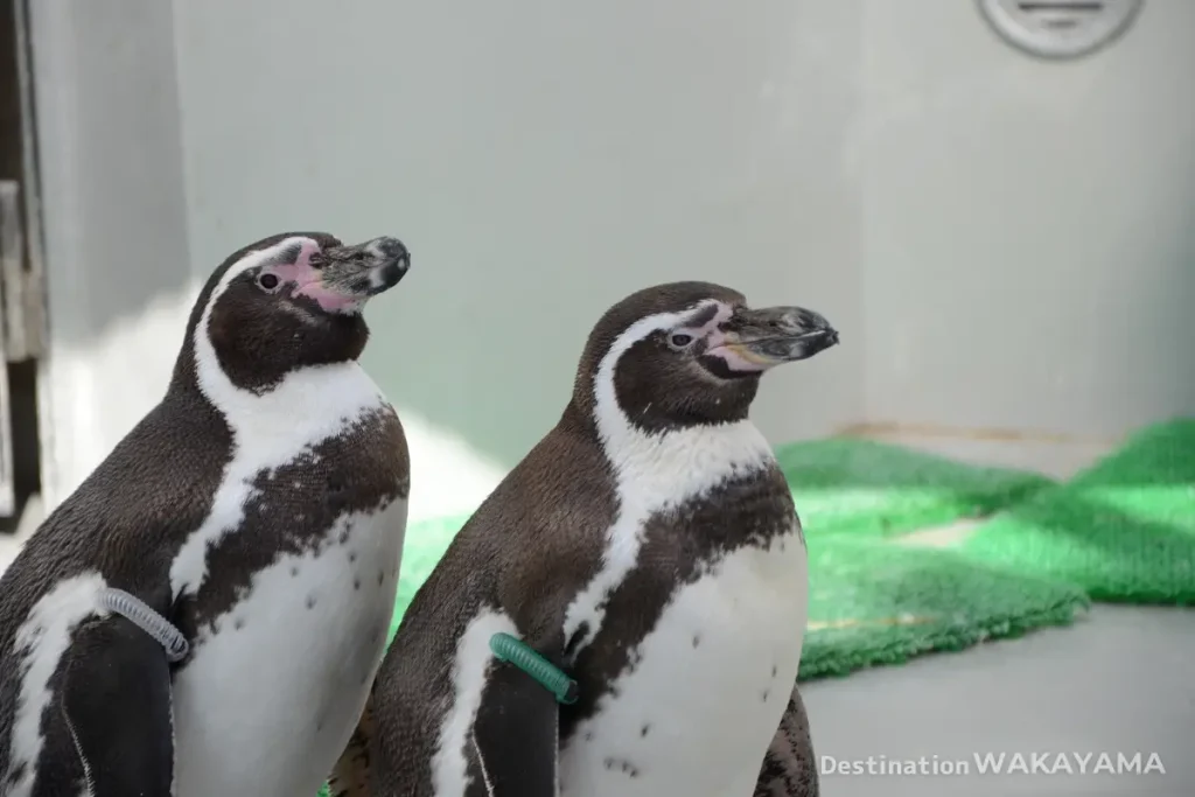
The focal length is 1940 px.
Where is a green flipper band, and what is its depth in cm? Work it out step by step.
Position in the image: (535, 666)
Opposite edges: (493, 636), (577, 697)
Apparent size = sqrt((577 - 493)^2 + (697 - 636)^2) = 104 px
Real size ≈ 5.5 cm
Distance from the camera = focal length * real size / apparent size = 1940 * 5.5 / 104 = 102.6 cm
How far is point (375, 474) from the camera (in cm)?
112.5
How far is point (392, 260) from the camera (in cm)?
109.8
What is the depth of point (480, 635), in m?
1.057
